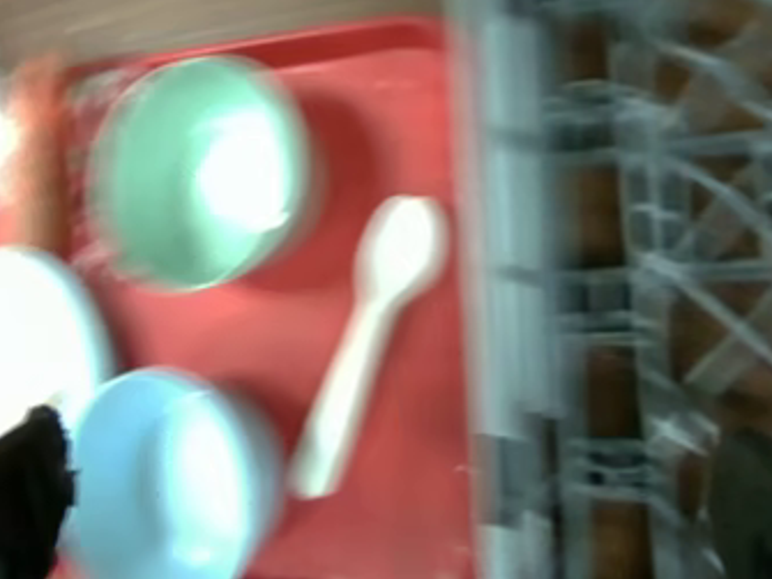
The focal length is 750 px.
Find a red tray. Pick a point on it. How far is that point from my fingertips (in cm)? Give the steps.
Where the fingertips would meet: at (385, 459), depth ≈ 9.5 cm
Red tray: at (372, 543), depth ≈ 35.9 cm
Ahead = object depth - fingertip depth = 35.9 - 9.5 = 26.4 cm
Right of the fingertips ≈ -0.7 cm
Down from the fingertips ≈ 13.8 cm
Total distance = √(ahead² + right² + down²) = √(26.4² + (-0.7)² + 13.8²) = 29.8 cm
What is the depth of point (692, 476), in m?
0.30
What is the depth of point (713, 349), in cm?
30.7
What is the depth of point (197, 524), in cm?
39.9
